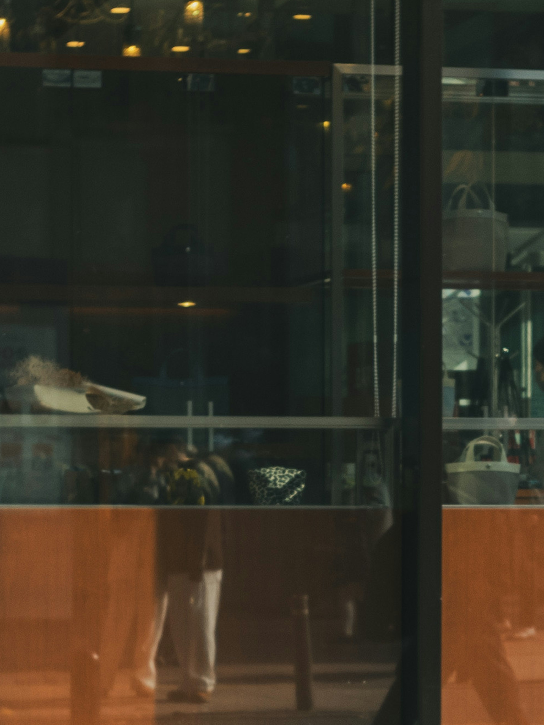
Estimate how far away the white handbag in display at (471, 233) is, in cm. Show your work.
Endpoints: (475, 183), (475, 271)
Actual span ≈ 38.2 cm
Span in the image = 271 − 183 = 88 px
Focal length ≈ 3780 px
Distance = focal length × actual span ÷ span in the image = 3780 × 38.2 ÷ 88 = 1640.9 cm
